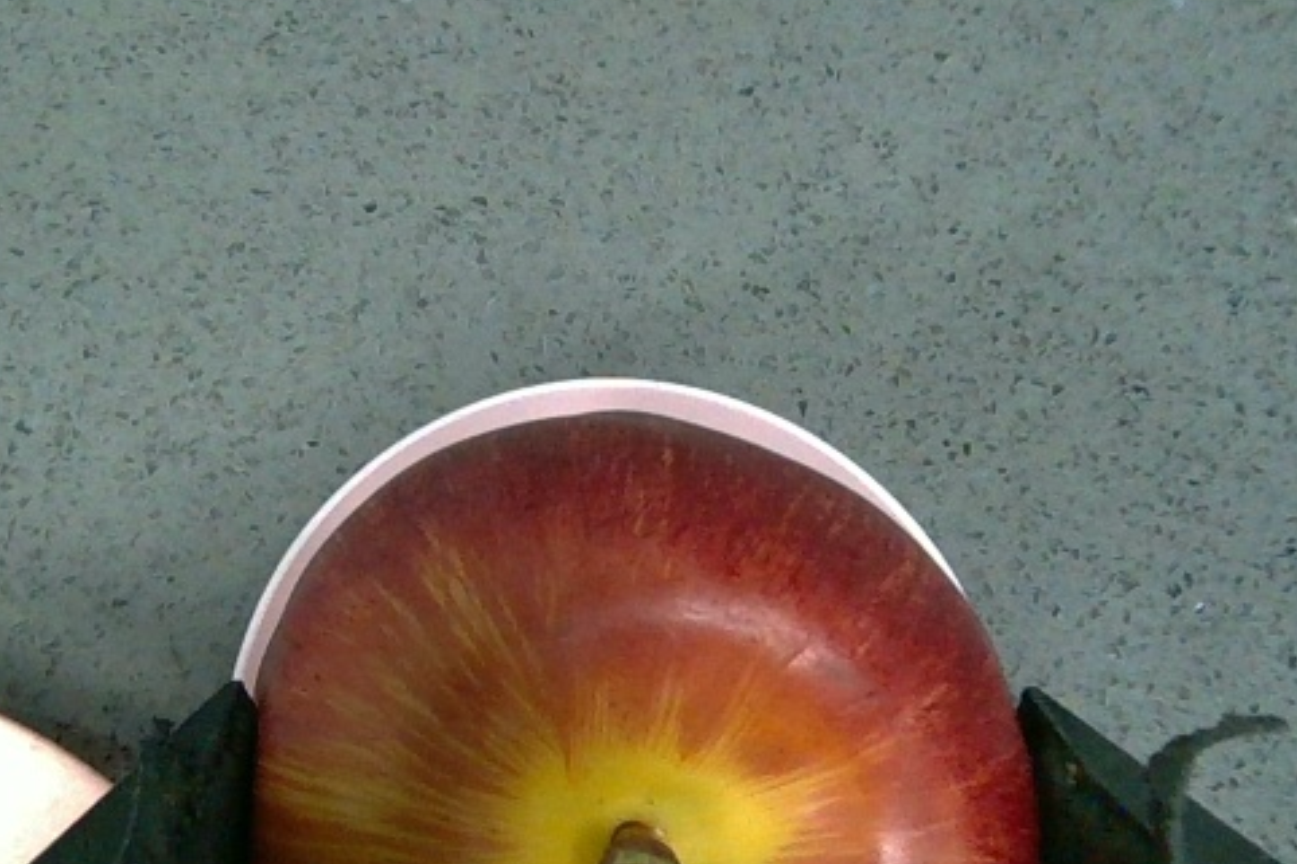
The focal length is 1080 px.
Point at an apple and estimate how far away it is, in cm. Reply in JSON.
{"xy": [647, 833], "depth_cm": 8.4}
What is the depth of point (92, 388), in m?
0.226
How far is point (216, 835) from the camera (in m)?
0.083
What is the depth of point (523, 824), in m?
0.085
